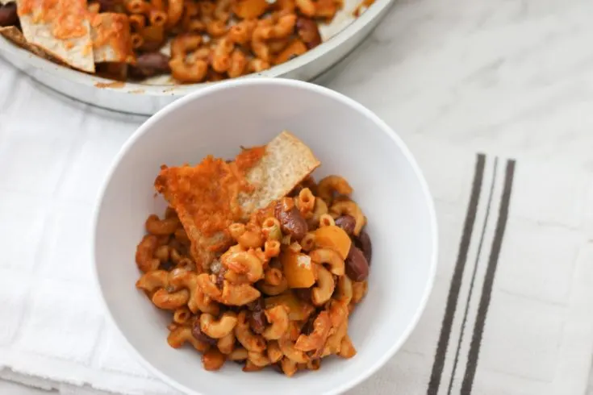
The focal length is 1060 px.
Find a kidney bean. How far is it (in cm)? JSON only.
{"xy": [151, 64], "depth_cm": 47.0}
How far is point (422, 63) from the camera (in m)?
0.499
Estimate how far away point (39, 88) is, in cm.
48.4
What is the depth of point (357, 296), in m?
0.414
